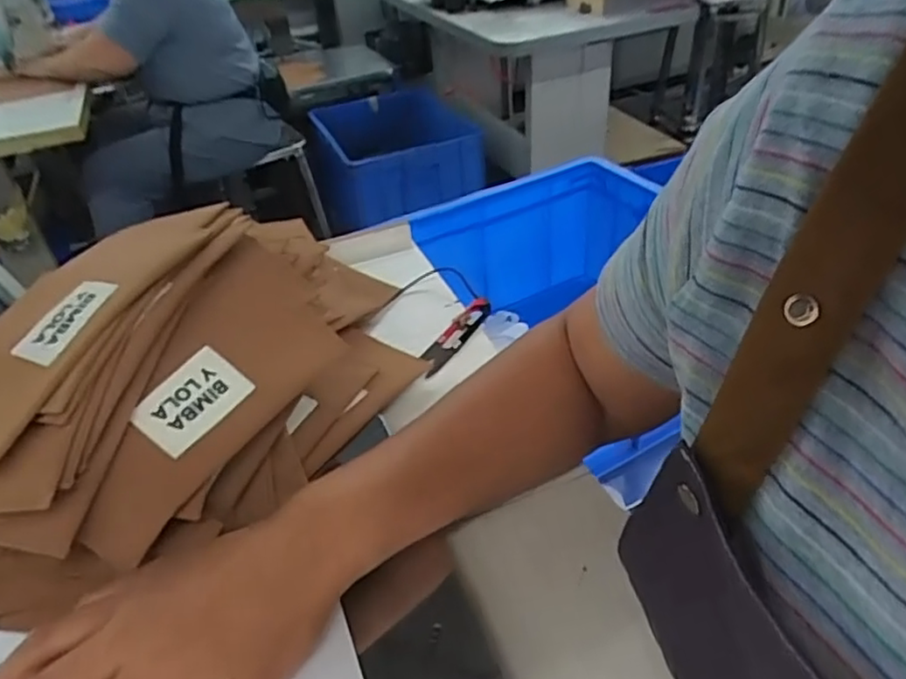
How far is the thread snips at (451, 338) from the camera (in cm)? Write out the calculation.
Opposite edges: (490, 303), (425, 376)
Real span ≈ 8.3 cm
Apparent span = √((490 − 425)² + (376 − 303)²) = 98 px
Focal length ≈ 650 px
Distance = focal length × real span ÷ apparent span = 650 × 8.3 ÷ 98 = 55.1 cm
